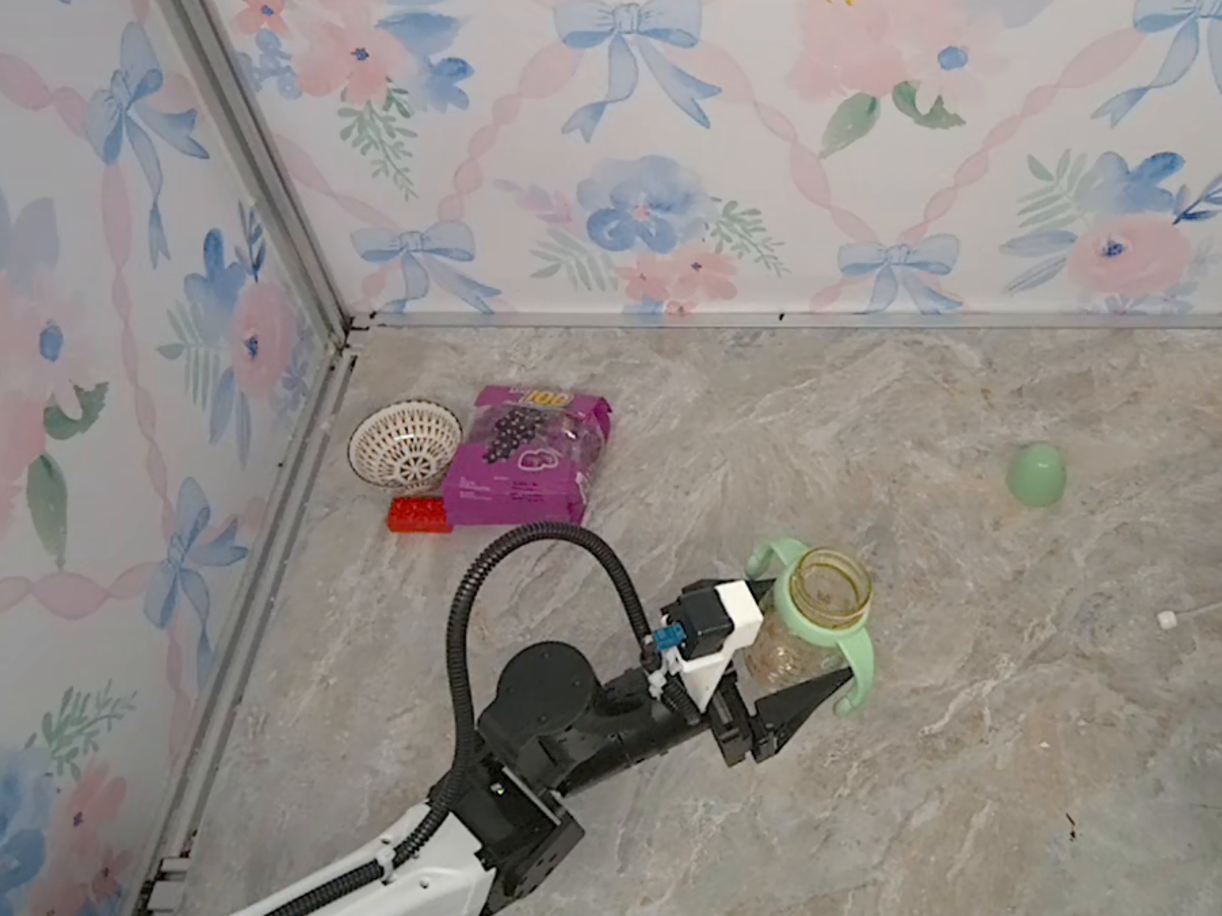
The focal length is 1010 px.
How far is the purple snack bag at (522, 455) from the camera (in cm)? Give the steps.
Edges: (447, 455), (596, 455)
True span ≈ 15.0 cm
Span in pixels = 596 − 447 = 149 px
Distance = focal length × true span ÷ span in pixels = 1010 × 15.0 ÷ 149 = 101.7 cm
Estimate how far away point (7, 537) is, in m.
0.721
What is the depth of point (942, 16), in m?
0.982
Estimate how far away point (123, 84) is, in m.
0.872
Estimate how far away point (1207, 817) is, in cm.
86.9
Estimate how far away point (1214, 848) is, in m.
0.851
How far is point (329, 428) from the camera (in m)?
1.156
